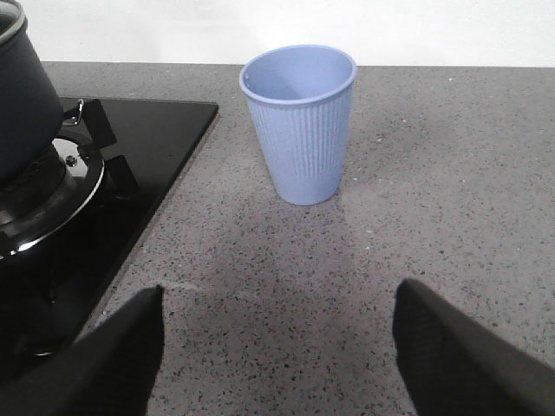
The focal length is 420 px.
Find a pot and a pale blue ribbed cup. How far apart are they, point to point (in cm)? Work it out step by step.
Pot: at (31, 110), depth: about 32.1 cm
Pale blue ribbed cup: at (297, 87), depth: about 33.9 cm
Gap in the image plane: about 20.2 cm
Depth gap = 33.9 - 32.1 = 1.8 cm
Total distance = sqrt(gap in the image plane^2 + depth gap^2) = sqrt(20.2^2 + 1.8^2) = 20.3 cm
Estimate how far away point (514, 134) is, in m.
0.39
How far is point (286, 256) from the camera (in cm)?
31.9
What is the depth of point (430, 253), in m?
0.31
